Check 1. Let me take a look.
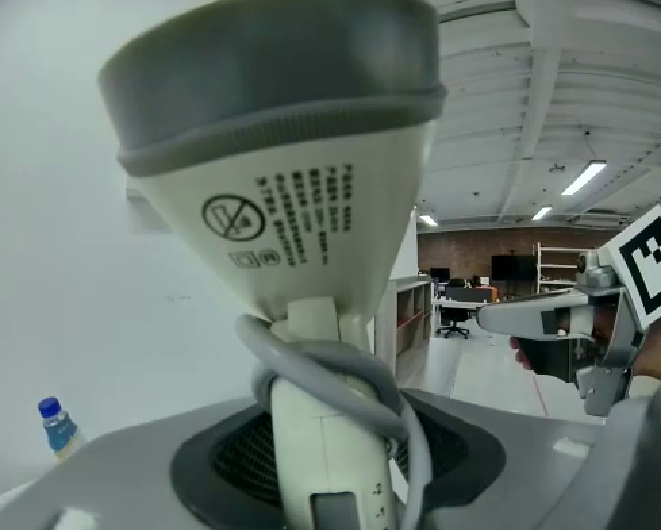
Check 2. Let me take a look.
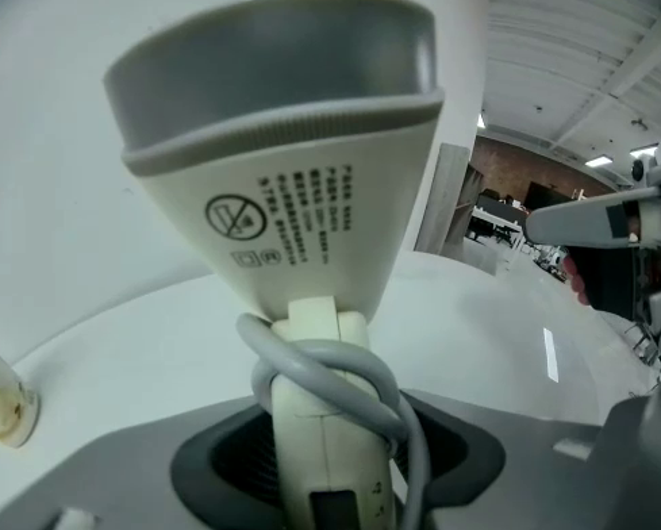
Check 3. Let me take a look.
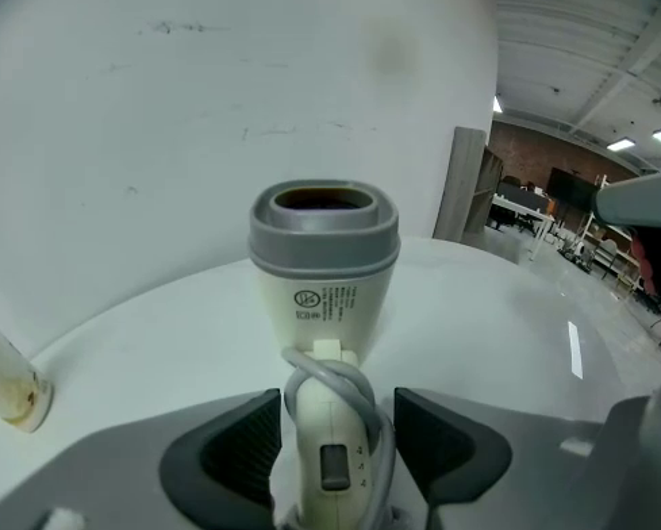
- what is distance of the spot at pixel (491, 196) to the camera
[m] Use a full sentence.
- The z-distance from the camera to the spot at pixel (491, 196) is 1.27 meters.
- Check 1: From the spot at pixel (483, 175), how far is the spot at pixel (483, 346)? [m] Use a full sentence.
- The distance from the spot at pixel (483, 175) to the spot at pixel (483, 346) is 3.15 meters.
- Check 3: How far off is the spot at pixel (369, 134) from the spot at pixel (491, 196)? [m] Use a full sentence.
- Measured in 3D, the distance from the spot at pixel (491, 196) to the spot at pixel (369, 134) is 1.40 meters.
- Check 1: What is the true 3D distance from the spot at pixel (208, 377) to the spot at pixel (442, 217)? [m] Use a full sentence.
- The distance from the spot at pixel (208, 377) to the spot at pixel (442, 217) is 6.40 meters.
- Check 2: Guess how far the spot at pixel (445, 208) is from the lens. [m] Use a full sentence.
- The spot at pixel (445, 208) lies at roughly 0.89 meters from the camera.
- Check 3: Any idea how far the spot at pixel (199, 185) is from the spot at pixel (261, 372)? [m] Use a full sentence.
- The distance separating the spot at pixel (199, 185) and the spot at pixel (261, 372) is roughly 0.25 meters.
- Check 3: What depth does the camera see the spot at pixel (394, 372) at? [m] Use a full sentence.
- From where the picture was taken, the spot at pixel (394, 372) is about 0.15 meters away.
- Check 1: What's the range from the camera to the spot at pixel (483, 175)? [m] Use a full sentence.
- Seen from the camera, the spot at pixel (483, 175) lies at a depth of 3.07 meters.
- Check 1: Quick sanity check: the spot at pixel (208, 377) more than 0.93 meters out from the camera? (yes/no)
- no
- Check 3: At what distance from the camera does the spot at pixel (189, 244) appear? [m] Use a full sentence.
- The z-distance from the camera to the spot at pixel (189, 244) is 0.26 meters.
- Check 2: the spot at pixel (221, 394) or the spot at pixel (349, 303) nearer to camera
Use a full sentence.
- Of the spot at pixel (221, 394) and the spot at pixel (349, 303), the one in front from the camera's view is the spot at pixel (349, 303).
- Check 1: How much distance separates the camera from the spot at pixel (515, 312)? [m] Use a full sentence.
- The spot at pixel (515, 312) has a depth from the camera of 0.13 meters.
